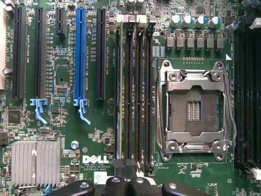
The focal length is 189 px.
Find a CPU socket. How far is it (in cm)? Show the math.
Pixel: (194, 110)
Endpoints: (194, 152), (195, 69)
Size in pixels = sqrt((195 - 194)^2 + (152 - 69)^2) = 83 px
Real size: about 8.4 cm
Depth = focal length * real size / size in pixels = 189 * 8.4 / 83 = 19.1 cm
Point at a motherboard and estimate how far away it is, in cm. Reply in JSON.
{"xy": [66, 57], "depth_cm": 19.4}
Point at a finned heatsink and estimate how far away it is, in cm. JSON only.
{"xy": [35, 162], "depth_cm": 18.3}
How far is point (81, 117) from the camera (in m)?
0.177
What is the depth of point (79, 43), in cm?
18.6
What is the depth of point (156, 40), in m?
0.197
